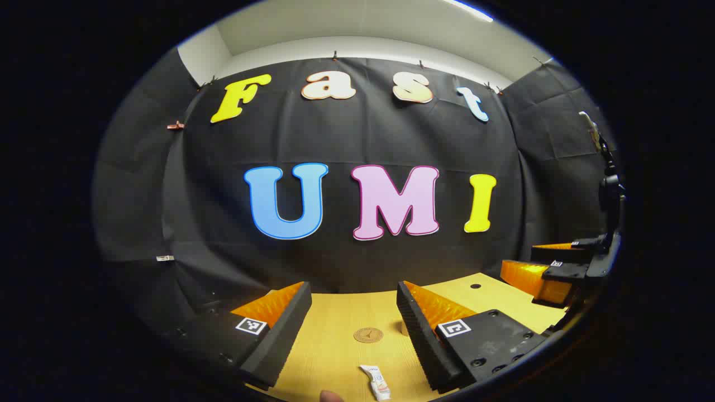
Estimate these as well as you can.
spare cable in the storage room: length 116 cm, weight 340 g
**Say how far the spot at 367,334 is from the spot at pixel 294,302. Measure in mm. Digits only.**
499

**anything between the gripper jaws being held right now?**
No, the jaws are open and not holding anything.

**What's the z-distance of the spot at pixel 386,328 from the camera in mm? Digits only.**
450

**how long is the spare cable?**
116 cm

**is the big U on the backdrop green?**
No, the U is blue.

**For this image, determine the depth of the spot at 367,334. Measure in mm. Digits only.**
418

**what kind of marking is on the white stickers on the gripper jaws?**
They have black-and-white square fiducial-style markers.

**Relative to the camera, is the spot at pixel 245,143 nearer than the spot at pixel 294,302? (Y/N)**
N

